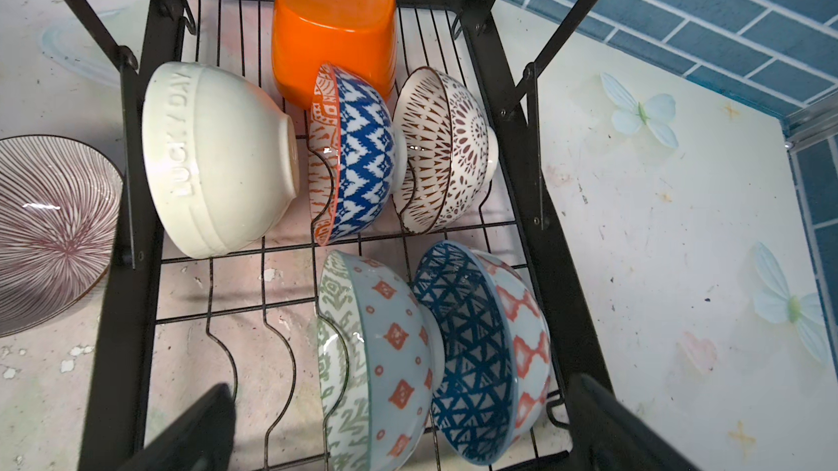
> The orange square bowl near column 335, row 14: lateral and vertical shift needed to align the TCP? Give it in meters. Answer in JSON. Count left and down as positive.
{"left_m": 0.040, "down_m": -0.092}
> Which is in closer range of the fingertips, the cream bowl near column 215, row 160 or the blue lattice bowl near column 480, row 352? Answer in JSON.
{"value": "cream bowl"}
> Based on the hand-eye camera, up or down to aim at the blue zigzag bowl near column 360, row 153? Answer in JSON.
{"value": "up"}
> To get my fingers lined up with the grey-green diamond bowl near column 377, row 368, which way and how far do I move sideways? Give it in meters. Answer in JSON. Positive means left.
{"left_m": 0.007}
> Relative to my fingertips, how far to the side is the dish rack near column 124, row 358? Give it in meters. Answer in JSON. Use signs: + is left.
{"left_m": 0.150}
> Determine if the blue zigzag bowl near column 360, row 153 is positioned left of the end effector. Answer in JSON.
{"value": true}
